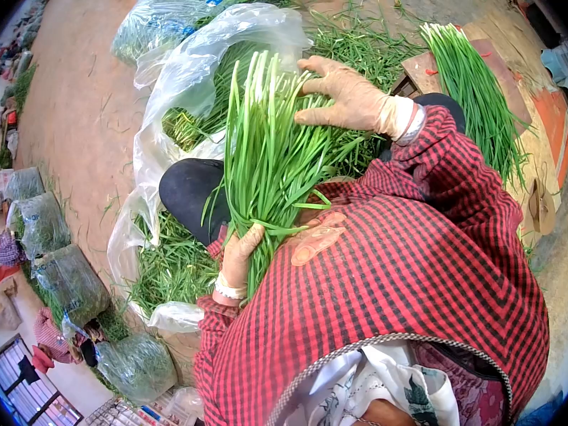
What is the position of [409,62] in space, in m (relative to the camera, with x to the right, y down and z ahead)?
(0.296, -0.353, 0.355)

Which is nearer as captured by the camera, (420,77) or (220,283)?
(220,283)

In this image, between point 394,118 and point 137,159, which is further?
point 137,159

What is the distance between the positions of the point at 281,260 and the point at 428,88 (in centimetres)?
49.6

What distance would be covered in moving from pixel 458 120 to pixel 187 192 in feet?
1.697

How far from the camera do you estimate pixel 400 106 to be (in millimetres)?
202

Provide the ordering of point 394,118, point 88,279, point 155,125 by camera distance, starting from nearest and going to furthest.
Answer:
point 394,118
point 155,125
point 88,279

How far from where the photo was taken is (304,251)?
0.249m

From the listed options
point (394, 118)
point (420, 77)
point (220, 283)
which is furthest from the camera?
point (420, 77)

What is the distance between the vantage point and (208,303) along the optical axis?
1.040ft

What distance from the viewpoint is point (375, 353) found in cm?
11.9

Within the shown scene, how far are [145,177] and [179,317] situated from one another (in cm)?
40.4

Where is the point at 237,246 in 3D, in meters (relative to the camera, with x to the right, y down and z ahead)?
(-0.063, 0.045, 0.292)

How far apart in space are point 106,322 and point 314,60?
2.145m

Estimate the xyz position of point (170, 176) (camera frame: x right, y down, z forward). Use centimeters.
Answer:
(-23.2, -7.6, 39.7)

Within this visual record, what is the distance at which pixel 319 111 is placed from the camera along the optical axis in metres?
0.252

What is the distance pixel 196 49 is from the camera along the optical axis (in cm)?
41.7

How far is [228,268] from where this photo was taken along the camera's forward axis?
301 mm

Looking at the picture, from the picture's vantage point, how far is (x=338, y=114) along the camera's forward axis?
0.238 metres

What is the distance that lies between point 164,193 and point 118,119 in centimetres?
92.4

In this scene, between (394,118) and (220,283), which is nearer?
(394,118)

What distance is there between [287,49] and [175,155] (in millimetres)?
483

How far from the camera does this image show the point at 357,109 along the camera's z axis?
22.3 cm
